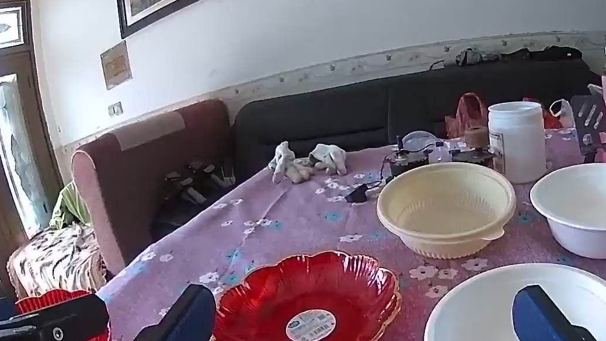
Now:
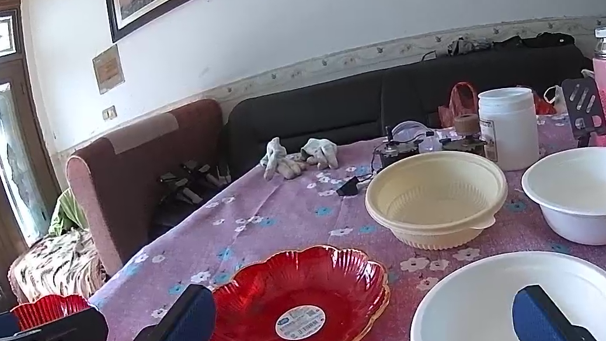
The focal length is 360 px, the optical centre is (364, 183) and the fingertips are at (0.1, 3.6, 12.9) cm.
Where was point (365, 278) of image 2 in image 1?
[377, 284]
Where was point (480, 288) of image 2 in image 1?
[489, 297]
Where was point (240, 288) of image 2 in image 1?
[251, 291]
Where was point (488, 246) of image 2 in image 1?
[496, 256]
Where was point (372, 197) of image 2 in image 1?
[383, 205]
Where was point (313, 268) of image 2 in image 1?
[324, 273]
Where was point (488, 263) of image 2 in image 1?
[497, 273]
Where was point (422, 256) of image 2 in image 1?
[431, 265]
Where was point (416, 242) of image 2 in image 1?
[425, 250]
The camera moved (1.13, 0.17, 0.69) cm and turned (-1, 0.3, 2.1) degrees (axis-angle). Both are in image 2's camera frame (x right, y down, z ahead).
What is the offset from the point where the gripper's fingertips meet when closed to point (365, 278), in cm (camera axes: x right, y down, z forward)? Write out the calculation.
Same point in image 1: (377, 284)
Lens distortion: small
With the camera's turn undone = (377, 284) rotated by (1, -0.3, -2.1) degrees = (379, 277)
Parallax in x = 379 - 365 = 14 px
Pixels from centre = 379 - 364 = 15 px
Depth = (focal length * move right - pixels from centre * move ahead) / parallax = (360 * 1.13 - 15 * 0.69) / 14 = (406.8 - 10.35) / 14 = 396.45 / 14 = 28.3 cm
Right of the camera ~ 0.1 cm
Down from the camera ~ 7.7 cm
From the fingertips = (right, down, depth) - fingertips = (0.1, 7.7, 28.3) - (0.1, 3.6, 12.9) = (0.0, 4.1, 15.4) cm
Between the fingers? no
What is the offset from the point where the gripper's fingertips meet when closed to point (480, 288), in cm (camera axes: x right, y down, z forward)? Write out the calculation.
Same point in image 1: (489, 297)
Lens distortion: too large to triangulate
Estimated depth ~ 22.9 cm
Right of the camera ~ 7.9 cm
Down from the camera ~ 7.2 cm
From the fingertips = (right, down, depth) - fingertips = (7.9, 7.2, 22.9) - (0.1, 3.6, 12.9) = (7.8, 3.6, 10.0) cm
Between the fingers? no
